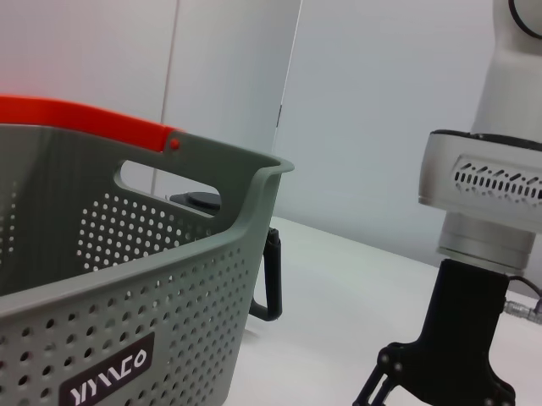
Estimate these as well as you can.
In terms of distance from the camera, by what margin does the spot at x=318, y=173 exceed the spot at x=107, y=341?
1: 18 centimetres 2: 9 centimetres 3: 36 centimetres 4: 74 centimetres

4

For this image, is the spot at x=295, y=369 less than 30 centimetres away from the camera?
1: Yes 2: No

2

the depth at the spot at x=118, y=249?
1: 47 centimetres 2: 83 centimetres

1

How far does the camera sit from the spot at x=70, y=258?
1: 81 centimetres 2: 48 centimetres 3: 231 centimetres 4: 137 centimetres

2

Which is nearer to us in this shot, the spot at x=241, y=367 or the spot at x=69, y=393?
1: the spot at x=241, y=367 2: the spot at x=69, y=393

2

